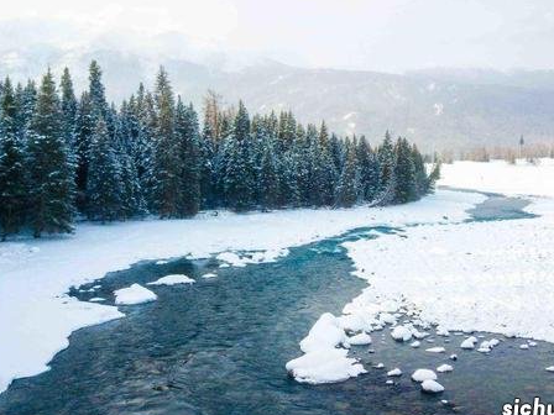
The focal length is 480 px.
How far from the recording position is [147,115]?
78930 millimetres

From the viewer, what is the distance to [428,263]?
3778cm

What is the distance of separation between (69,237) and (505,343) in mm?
45486

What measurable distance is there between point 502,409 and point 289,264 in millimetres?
28006

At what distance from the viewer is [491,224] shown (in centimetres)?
6353

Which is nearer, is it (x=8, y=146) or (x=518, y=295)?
(x=518, y=295)

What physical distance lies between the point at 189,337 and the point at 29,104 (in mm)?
50282

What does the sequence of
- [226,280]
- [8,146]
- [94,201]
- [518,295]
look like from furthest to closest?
[94,201], [8,146], [226,280], [518,295]

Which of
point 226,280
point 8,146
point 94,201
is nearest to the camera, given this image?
point 226,280

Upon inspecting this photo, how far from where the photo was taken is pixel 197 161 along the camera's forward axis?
74.2 metres

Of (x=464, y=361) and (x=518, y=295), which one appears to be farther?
(x=518, y=295)

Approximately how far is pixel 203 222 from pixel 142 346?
45.3 metres

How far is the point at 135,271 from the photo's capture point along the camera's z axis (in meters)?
40.6

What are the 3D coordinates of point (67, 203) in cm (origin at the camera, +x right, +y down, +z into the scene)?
(-2148, -45, 5273)

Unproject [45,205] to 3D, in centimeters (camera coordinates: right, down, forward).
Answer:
(-2287, -19, 5096)

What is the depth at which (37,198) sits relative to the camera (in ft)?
166

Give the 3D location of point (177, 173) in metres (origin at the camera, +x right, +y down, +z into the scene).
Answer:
(-13.98, -4.84, 70.84)

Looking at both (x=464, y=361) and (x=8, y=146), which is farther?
(x=8, y=146)

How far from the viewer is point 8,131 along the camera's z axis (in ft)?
166

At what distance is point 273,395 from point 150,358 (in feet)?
22.3

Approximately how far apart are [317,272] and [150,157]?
41210 mm

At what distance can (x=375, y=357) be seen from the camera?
20808 mm

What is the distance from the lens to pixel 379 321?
25.0m
